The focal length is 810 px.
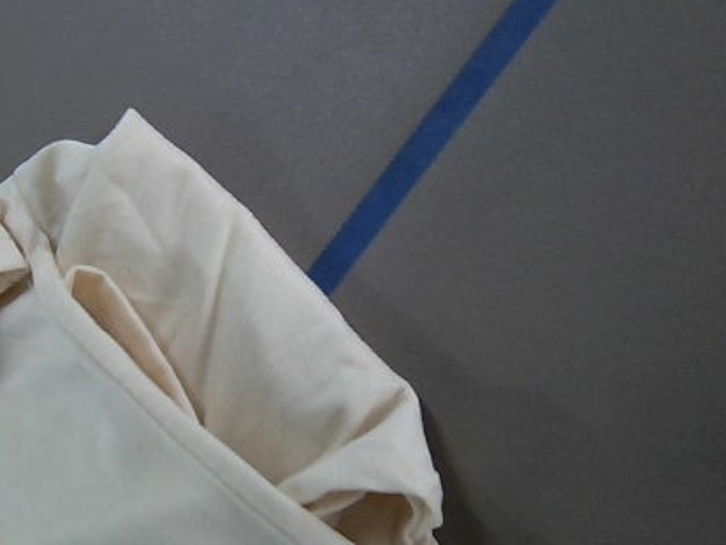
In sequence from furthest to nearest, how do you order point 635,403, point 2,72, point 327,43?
point 2,72 → point 327,43 → point 635,403

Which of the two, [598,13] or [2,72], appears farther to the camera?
[2,72]

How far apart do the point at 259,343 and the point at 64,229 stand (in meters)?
0.075

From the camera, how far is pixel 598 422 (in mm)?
199

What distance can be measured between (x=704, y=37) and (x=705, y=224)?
48 mm

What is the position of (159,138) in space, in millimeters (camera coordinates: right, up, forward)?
(-62, 41, 243)

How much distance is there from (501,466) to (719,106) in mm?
103

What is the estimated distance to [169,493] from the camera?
207 millimetres

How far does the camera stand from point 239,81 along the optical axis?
25.0 centimetres

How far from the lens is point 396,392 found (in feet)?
0.678

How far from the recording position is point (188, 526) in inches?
8.03

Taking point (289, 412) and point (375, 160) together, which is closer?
point (289, 412)

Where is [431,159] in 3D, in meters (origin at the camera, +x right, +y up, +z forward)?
(0.019, 0.031, 0.225)

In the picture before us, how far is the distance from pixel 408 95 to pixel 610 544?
0.417 ft

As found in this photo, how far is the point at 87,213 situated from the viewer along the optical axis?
0.239m

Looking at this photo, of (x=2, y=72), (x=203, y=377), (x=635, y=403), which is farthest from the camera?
(x=2, y=72)

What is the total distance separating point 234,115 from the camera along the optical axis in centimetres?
24.9

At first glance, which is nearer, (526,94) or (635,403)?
(635,403)

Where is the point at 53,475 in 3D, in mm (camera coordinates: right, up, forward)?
(-86, -57, 223)

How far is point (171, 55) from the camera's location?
0.261 metres

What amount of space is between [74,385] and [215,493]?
55mm

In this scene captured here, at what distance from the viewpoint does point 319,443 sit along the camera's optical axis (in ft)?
0.671

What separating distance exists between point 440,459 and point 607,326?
0.054 m
